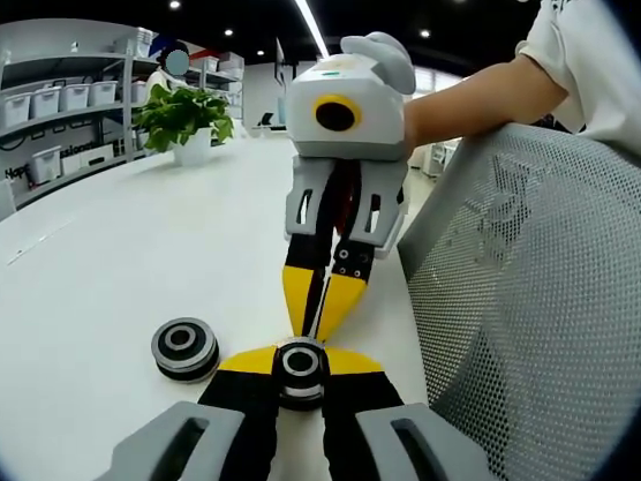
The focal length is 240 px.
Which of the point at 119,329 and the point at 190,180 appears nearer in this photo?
the point at 119,329

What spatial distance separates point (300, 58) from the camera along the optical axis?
15.185 feet

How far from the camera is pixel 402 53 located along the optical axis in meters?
0.110

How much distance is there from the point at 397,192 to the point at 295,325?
0.105 m

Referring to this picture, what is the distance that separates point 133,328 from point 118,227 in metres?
0.239

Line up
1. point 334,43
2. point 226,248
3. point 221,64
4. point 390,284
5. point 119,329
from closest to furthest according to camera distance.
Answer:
point 119,329 < point 390,284 < point 226,248 < point 221,64 < point 334,43

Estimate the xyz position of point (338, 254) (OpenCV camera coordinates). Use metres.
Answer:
(0.011, 0.008, 0.146)

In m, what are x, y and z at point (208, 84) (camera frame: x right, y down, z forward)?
(-1.925, -2.706, 3.276)

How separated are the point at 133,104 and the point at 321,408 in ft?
9.109

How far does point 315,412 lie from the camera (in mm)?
108

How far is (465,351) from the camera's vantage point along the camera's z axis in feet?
0.492

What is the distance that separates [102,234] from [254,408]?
367mm

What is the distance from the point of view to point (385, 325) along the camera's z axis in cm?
17.2

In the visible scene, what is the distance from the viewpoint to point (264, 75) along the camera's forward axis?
15.439 ft

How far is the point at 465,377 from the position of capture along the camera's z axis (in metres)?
0.135

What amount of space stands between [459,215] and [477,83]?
0.153 m

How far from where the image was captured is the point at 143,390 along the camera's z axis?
96mm

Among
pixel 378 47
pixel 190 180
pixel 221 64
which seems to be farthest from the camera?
pixel 221 64

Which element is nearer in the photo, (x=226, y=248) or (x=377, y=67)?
(x=377, y=67)

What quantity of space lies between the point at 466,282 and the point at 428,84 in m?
6.299

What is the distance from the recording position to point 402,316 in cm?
18.1

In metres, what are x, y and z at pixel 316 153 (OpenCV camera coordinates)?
(-0.003, -0.060, 0.163)

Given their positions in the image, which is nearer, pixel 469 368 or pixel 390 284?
pixel 469 368
